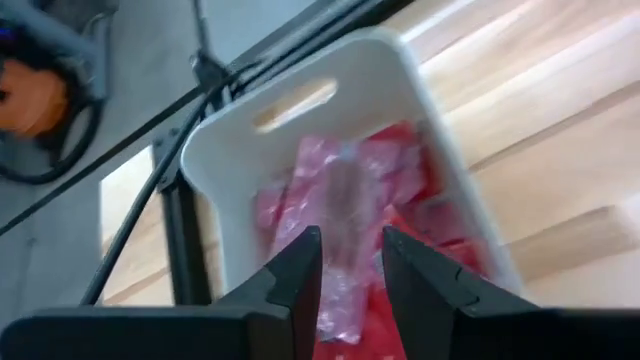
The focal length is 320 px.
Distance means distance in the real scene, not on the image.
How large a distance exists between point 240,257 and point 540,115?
195mm

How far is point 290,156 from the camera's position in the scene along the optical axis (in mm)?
227

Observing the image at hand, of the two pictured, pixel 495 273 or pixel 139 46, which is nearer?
pixel 495 273

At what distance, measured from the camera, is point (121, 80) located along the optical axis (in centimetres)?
204.2

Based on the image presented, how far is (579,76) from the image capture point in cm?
18.0

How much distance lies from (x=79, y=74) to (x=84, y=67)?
0.082 metres

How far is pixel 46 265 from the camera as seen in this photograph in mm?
1824

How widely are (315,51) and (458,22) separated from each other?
0.346ft

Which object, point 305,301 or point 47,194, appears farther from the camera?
point 47,194

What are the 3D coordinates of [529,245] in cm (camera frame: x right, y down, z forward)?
(10.9, 3.3, 16.9)

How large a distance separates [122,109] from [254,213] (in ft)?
6.974

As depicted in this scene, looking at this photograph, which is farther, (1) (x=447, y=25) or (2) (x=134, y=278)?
(2) (x=134, y=278)

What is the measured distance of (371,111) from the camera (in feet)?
0.683

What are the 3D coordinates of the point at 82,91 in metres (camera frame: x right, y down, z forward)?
(-1.633, -0.622, 2.178)

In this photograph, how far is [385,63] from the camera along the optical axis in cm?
16.4

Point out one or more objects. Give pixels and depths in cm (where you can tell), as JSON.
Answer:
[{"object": "flat red packets", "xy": [410, 200], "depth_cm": 19.2}, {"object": "white plastic bin", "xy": [330, 81]}]

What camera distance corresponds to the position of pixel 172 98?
1.739m

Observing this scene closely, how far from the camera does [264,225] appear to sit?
0.706ft
